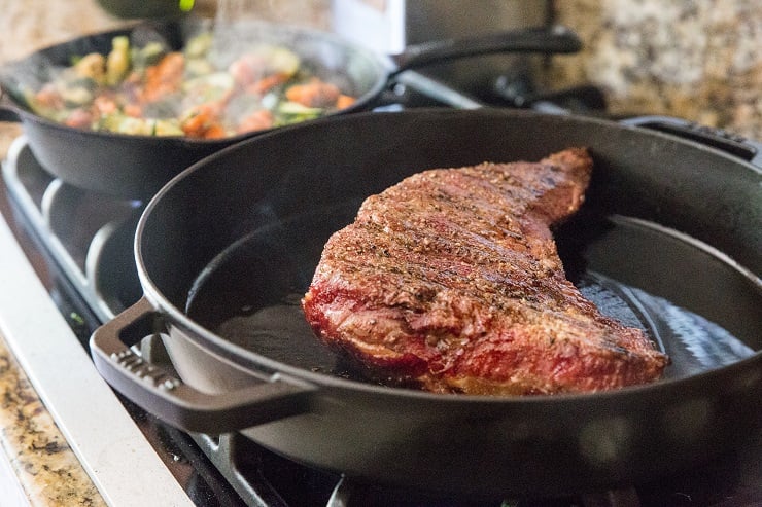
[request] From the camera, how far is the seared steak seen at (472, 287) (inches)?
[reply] around 23.1in
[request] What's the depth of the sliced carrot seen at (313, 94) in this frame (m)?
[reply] around 0.824m
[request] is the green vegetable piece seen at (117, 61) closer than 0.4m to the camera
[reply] no
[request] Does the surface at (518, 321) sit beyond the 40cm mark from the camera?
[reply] yes
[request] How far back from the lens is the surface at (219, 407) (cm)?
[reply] around 50.5cm
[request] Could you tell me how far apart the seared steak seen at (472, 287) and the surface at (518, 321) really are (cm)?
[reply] around 3.1cm
